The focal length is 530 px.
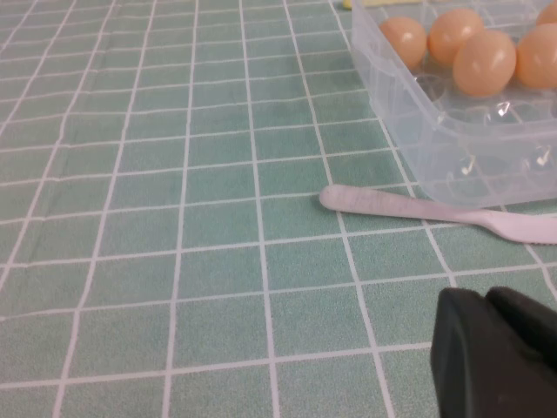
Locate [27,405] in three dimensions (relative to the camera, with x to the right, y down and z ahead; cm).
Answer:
(-11.4, 8.6, 24.0)

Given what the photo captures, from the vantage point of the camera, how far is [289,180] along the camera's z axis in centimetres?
34.9

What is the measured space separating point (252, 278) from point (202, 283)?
0.090 feet

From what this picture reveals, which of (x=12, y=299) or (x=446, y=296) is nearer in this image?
(x=446, y=296)

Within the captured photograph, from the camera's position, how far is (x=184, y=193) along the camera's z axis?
34.6 centimetres

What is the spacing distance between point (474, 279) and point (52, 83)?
1.295 ft

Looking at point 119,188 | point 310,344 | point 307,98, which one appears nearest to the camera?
point 310,344

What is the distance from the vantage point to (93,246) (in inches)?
12.37

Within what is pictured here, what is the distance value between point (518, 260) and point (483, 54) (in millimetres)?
169

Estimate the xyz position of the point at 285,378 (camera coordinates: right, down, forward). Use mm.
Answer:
(2, 74, 242)

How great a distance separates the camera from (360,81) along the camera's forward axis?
1.446 ft

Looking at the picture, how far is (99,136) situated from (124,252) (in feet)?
0.441

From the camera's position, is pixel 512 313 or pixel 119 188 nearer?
pixel 512 313

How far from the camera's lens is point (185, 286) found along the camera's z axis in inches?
11.29

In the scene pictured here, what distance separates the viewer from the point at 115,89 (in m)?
0.461

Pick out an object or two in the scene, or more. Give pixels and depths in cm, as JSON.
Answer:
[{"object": "eggs", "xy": [485, 64], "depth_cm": 37.7}, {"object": "egg box", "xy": [435, 166], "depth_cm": 29.5}]

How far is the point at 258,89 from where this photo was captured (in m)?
0.443

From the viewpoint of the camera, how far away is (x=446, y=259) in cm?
28.8
